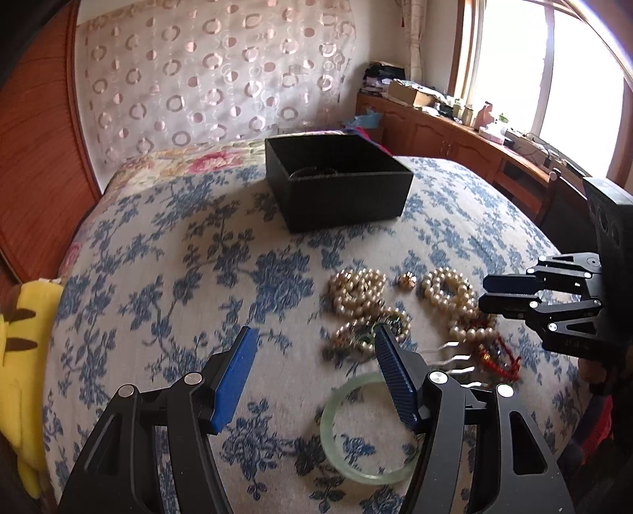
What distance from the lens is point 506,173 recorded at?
94.4 centimetres

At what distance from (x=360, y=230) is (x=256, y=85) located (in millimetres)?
2003

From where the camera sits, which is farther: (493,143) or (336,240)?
(493,143)

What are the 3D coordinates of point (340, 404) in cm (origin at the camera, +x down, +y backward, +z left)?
(7.9, -12.6, -1.4)

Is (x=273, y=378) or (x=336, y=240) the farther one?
(x=336, y=240)

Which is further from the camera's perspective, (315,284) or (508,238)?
(508,238)

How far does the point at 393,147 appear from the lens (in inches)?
66.76

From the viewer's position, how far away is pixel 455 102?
1.297 metres

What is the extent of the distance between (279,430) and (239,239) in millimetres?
165

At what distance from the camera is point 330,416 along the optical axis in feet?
0.391

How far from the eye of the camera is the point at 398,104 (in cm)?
147.2

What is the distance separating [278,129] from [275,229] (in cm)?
205.9

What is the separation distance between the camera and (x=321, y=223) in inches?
8.86

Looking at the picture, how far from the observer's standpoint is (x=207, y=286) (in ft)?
0.584

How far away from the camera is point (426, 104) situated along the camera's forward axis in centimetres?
136.8

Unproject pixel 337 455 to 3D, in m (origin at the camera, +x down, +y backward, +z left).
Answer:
(0.100, -0.103, -0.011)

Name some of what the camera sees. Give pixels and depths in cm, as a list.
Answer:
- black box (340, 185): 19.9 cm

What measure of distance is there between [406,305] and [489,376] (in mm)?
90
